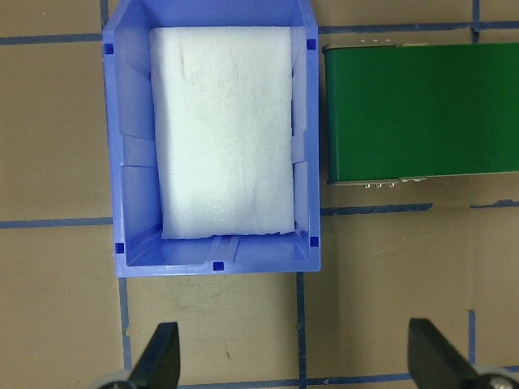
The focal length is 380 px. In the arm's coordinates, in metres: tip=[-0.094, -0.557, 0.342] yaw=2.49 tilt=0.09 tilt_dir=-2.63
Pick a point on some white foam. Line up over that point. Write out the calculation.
White foam: pixel (222, 79)
Spot straight below the gripper: (264, 234)
Gap right in the picture ≈ -0.047 m
Gap up in the picture ≈ 0.194 m
Picture right, in the arm's axes = (cos(yaw), sin(yaw)) = (cos(2.49), sin(2.49)) = (-0.795, 0.606)
Picture up, in the arm's axes = (-sin(yaw), cos(yaw)) = (-0.606, -0.795)
Move = gap right * picture right + gap up * picture up = -0.047 * (-0.795, 0.606) + 0.194 * (-0.606, -0.795) = (-0.080, -0.183) m
New position = tip + move = (-0.094, -0.557) + (-0.080, -0.183) = (-0.174, -0.740) m
Length of the move = sqrt((-0.080)^2 + (-0.183)^2) = 0.200 m
Lined up before the move (within 0.02 m)? 0.200 >= 0.02, so no
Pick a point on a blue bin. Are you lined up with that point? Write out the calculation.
Blue bin: pixel (143, 254)
Spot straight below the gripper: (264, 234)
Gap right in the picture ≈ -0.134 m
Gap up in the picture ≈ -0.009 m
Picture right, in the arm's axes = (cos(yaw), sin(yaw)) = (cos(2.49), sin(2.49)) = (-0.795, 0.606)
Picture up, in the arm's axes = (-sin(yaw), cos(yaw)) = (-0.606, -0.795)
Move = gap right * picture right + gap up * picture up = -0.134 * (-0.795, 0.606) + (-0.009) * (-0.606, -0.795) = (0.112, -0.074) m
New position = tip + move = (-0.094, -0.557) + (0.112, -0.074) = (0.018, -0.631) m
Length of the move = sqrt(0.112^2 + (-0.074)^2) = 0.134 m
Lined up (within 0.02 m)? 0.134 >= 0.02, so no
